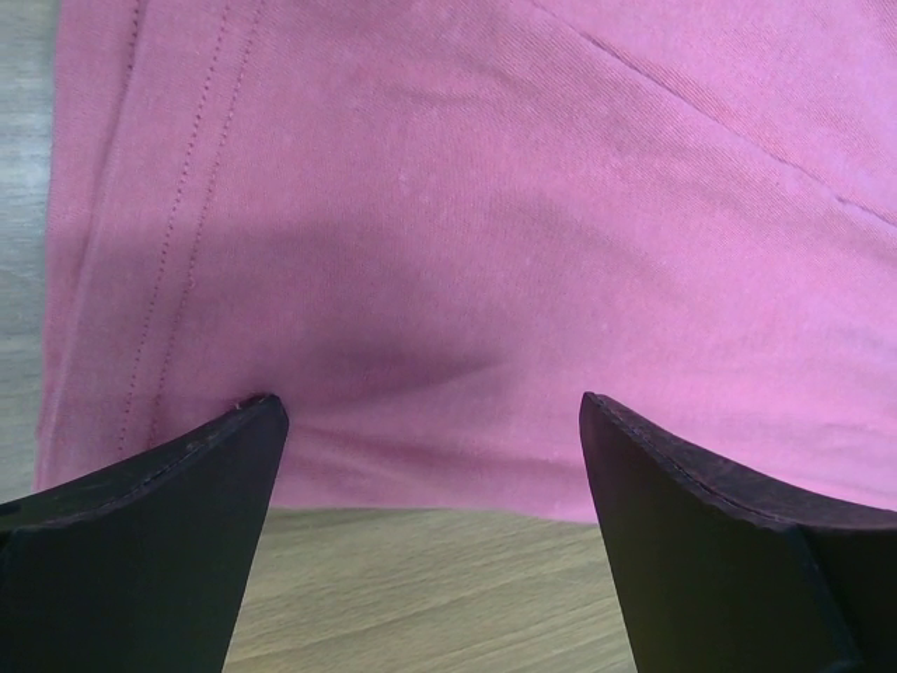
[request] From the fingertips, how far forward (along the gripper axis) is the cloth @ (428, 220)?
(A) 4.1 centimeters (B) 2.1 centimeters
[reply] (A) 4.1 centimeters
